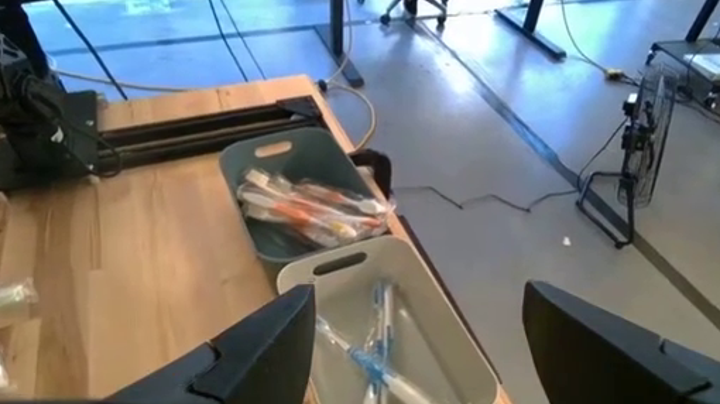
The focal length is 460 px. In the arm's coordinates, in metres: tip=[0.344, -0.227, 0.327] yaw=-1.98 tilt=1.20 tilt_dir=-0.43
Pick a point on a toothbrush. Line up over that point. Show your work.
Toothbrush: at (401, 389)
Where the gripper would land: below the image
Offset right in the image ≈ 0.020 m
Offset up in the image ≈ 0.125 m
Image right, in the arm's axes = (cos(yaw), sin(yaw)) = (cos(-1.98), sin(-1.98)) = (-0.398, -0.917)
Image up, in the arm's axes = (-sin(yaw), cos(yaw)) = (0.917, -0.398)
Move = offset right · image right + offset up · image up = 0.020 · (-0.398, -0.917) + 0.125 · (0.917, -0.398) = (0.107, -0.068) m
New position = tip + move = (0.344, -0.227) + (0.107, -0.068) = (0.451, -0.295) m
Length of the move = √(0.107² + (-0.068)²) = 0.127 m
Already lined up (within 0.02 m)? 0.127 ≥ 0.02, so no
